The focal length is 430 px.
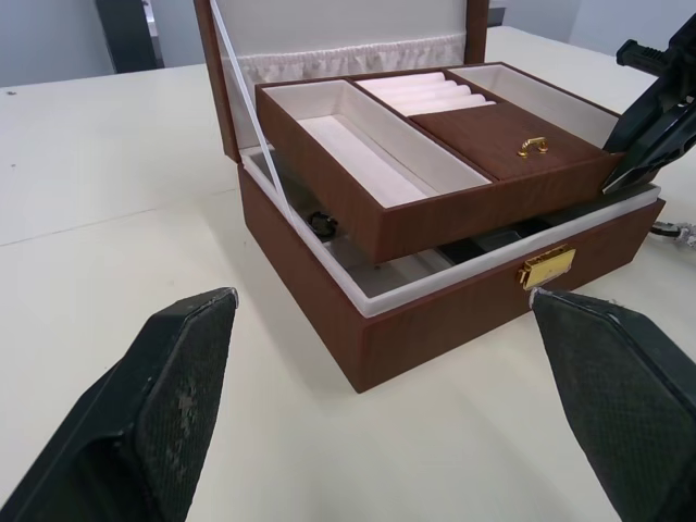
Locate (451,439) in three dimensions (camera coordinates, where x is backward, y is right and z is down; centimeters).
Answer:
(-19.7, 4.8, 8.3)

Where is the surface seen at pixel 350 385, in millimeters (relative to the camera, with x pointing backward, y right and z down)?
(-219, 1, 65)

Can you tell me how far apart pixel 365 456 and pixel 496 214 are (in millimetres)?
129

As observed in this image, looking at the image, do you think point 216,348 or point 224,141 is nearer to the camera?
point 216,348

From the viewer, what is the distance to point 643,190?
263mm

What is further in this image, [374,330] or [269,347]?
[269,347]

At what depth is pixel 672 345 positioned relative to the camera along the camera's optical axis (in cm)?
6.8

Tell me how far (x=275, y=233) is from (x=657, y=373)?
22.3cm

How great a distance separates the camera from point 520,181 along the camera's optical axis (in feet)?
0.665

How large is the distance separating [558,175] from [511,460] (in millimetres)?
138

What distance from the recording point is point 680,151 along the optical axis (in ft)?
0.727

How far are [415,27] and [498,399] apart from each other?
28.7cm

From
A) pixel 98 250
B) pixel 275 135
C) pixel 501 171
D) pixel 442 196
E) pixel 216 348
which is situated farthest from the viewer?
pixel 98 250

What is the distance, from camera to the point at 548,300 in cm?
9.5

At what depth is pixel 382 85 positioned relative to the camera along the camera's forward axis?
316mm

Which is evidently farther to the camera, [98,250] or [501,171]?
[98,250]

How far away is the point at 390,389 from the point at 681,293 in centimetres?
21.2

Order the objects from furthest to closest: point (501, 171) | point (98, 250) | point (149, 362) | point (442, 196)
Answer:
point (98, 250) > point (501, 171) > point (442, 196) > point (149, 362)

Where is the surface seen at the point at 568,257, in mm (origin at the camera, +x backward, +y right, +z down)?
(-230, 119, -1)

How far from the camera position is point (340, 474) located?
183 mm

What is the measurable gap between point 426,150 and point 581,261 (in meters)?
0.115

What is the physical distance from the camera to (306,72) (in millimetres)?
310

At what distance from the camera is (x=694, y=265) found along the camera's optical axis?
0.300 m
